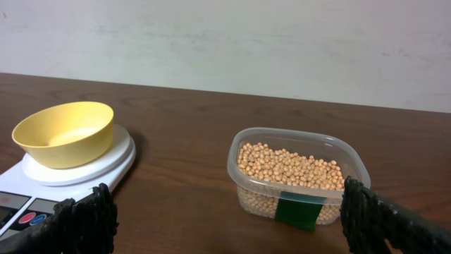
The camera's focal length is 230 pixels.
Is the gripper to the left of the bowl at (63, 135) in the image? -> no
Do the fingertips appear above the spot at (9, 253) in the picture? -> yes
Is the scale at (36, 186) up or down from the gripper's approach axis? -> down
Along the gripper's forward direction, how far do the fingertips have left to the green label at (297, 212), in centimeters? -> approximately 12.3 cm
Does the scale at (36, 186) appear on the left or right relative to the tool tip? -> left
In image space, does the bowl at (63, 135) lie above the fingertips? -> yes
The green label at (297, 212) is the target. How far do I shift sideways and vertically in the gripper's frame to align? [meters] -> 0.083 m to the right; 0.125 m down
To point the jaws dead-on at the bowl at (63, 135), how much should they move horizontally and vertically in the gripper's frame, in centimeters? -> 24.4 cm to the left; 8.5 cm down
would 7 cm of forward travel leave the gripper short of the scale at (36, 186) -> yes
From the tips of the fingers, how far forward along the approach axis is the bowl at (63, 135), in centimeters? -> approximately 23.5 cm
